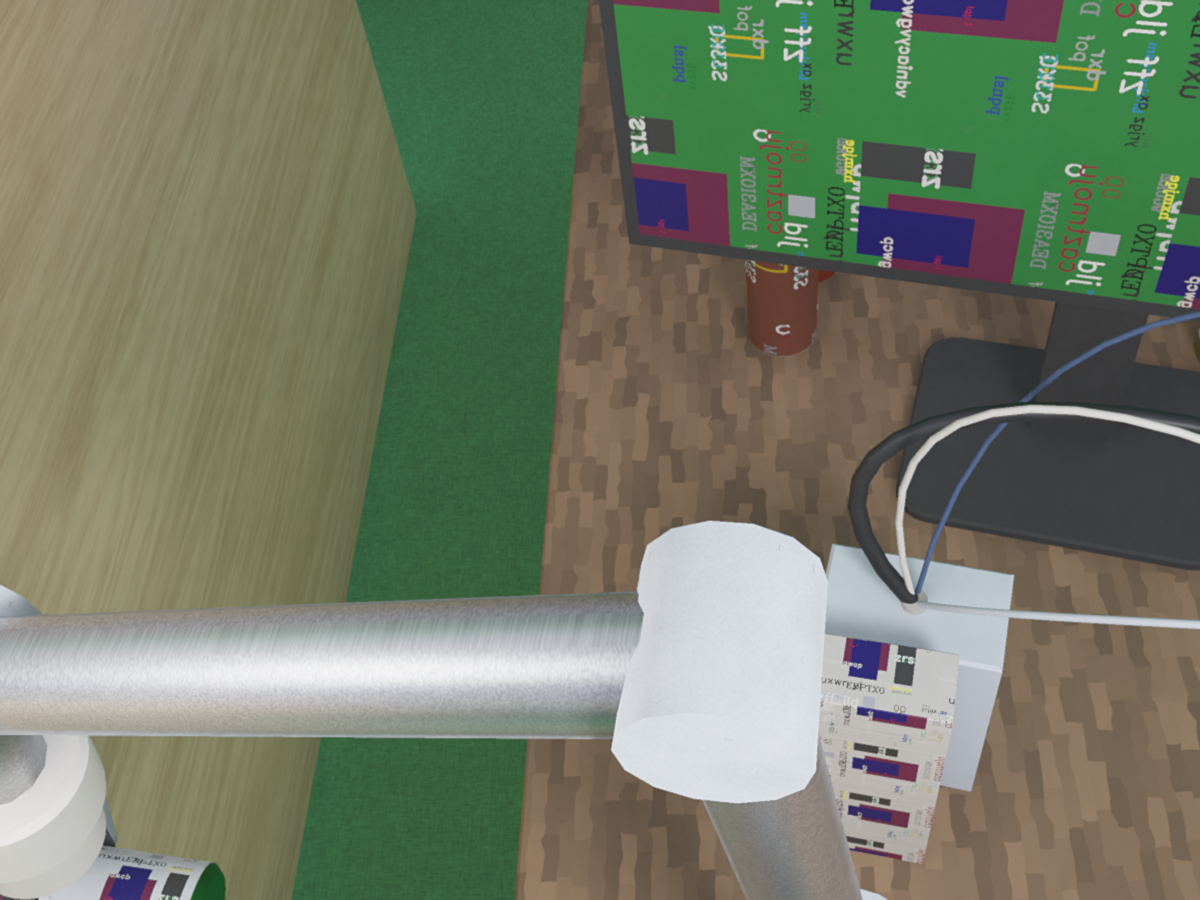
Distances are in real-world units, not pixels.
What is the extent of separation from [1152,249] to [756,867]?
1.703ft

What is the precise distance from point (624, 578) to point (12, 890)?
18.12 inches

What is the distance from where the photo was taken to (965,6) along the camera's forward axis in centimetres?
70.7

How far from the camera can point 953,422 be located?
62.1cm

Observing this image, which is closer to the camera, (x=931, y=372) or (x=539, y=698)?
(x=539, y=698)

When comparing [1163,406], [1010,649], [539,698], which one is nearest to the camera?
[539,698]

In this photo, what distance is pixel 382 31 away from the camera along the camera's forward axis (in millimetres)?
2405

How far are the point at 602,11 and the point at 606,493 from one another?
1.147 ft

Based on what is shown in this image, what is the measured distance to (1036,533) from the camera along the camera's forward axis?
912 mm

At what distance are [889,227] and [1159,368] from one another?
0.280 m

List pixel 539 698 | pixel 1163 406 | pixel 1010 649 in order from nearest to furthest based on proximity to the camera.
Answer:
pixel 539 698
pixel 1010 649
pixel 1163 406

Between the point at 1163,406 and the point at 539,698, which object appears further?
the point at 1163,406

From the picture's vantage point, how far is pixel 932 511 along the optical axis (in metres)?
0.931

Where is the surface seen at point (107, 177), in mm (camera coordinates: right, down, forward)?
(-394, -218, 1085)

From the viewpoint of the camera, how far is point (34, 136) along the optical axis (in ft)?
3.198

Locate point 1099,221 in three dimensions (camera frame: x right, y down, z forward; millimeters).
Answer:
(292, -133, 791)

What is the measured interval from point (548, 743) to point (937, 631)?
0.276 m

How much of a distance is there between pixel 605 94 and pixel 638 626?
978 millimetres

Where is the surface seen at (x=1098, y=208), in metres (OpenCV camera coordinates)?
(0.288, -0.140, 0.784)

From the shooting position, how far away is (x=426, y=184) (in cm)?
213.9

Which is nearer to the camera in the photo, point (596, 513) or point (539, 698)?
point (539, 698)

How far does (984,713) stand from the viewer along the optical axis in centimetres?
73.7

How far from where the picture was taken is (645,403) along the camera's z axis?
1.031m
